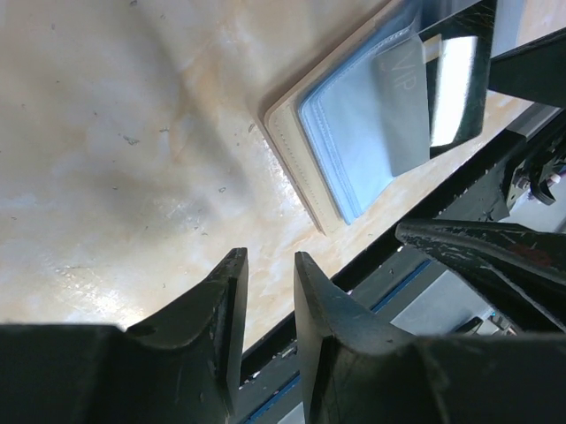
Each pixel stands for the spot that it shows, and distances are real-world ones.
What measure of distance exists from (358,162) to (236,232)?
0.070 meters

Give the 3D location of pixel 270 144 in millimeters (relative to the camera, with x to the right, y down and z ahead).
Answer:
(-6, -28, 160)

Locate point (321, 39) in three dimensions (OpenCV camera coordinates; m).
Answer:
(0.014, -0.065, 0.145)

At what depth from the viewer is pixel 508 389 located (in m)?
0.031

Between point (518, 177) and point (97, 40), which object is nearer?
point (97, 40)

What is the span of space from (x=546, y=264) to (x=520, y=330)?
0.044 metres

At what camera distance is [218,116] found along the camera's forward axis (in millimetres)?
137

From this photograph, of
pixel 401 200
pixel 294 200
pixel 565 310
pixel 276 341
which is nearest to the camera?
pixel 565 310

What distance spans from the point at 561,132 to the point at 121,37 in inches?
15.39

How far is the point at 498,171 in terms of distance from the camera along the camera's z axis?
0.339m

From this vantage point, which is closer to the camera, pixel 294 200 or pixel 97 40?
pixel 97 40

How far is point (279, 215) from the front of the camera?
193mm

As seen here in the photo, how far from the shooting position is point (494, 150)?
1.065 feet

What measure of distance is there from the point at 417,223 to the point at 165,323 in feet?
0.364

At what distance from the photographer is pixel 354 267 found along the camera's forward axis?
0.293m

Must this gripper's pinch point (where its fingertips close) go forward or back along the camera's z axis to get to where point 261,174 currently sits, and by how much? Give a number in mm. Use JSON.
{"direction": "forward", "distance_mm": 19}

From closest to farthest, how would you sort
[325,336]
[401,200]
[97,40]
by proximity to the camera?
[325,336] < [97,40] < [401,200]

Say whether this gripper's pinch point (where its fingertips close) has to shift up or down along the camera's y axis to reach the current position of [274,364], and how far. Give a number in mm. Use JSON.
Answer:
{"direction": "down", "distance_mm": 99}

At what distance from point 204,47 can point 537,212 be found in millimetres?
519

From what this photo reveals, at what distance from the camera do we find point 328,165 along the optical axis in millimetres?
181

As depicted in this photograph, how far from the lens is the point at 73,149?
112 mm

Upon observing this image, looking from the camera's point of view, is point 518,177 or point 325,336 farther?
point 518,177

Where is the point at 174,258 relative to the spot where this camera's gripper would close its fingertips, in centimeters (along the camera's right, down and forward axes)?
(-4.2, 0.1, 1.6)

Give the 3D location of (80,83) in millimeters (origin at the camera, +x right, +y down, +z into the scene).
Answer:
(-56, -36, 103)

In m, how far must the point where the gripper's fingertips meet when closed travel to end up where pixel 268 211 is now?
0.041

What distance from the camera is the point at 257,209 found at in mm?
180

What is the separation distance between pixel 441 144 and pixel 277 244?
101mm
